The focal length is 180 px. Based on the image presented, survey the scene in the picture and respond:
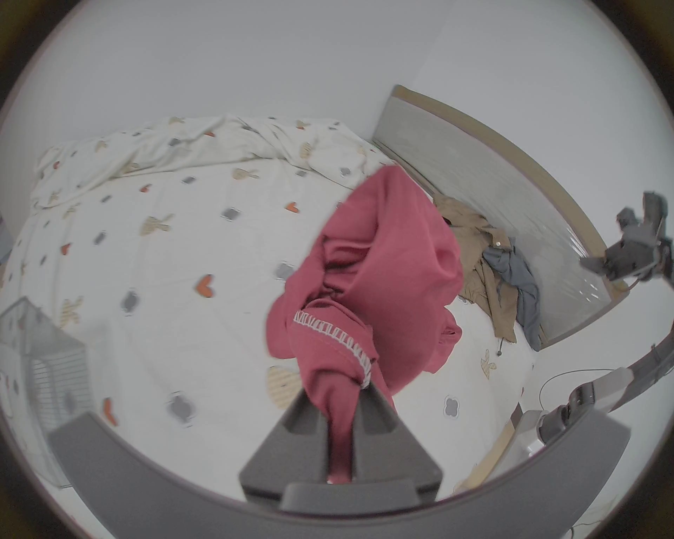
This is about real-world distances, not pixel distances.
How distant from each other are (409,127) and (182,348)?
1258 mm

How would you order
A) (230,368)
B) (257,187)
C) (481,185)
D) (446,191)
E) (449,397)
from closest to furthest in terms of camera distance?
(230,368), (449,397), (257,187), (481,185), (446,191)

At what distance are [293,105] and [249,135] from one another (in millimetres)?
438

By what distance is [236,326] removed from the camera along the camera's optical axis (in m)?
0.246

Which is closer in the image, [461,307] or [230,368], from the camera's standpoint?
[230,368]

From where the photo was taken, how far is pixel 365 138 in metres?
1.063

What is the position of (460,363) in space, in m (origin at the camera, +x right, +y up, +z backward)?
(0.259, -0.196, -0.313)

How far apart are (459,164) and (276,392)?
3.281 feet

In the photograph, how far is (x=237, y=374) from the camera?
0.210 meters

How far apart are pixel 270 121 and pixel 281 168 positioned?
1.115ft

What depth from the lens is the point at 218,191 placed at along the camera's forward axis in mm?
394

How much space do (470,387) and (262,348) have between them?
0.411m

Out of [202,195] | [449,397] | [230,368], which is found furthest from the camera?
[202,195]

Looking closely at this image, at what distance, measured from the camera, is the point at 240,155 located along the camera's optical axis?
1.611 feet

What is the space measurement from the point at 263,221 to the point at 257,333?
24.2cm

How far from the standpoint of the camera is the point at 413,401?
250 mm

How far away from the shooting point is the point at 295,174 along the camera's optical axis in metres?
0.528

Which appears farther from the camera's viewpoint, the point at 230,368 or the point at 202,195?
the point at 202,195

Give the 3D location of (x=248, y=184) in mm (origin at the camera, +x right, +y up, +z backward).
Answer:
(-241, 237, -441)

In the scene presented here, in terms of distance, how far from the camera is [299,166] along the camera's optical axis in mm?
551

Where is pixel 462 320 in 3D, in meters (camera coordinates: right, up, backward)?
(0.308, -0.121, -0.384)

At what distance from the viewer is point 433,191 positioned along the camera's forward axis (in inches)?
31.38

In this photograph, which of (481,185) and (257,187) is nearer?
(257,187)
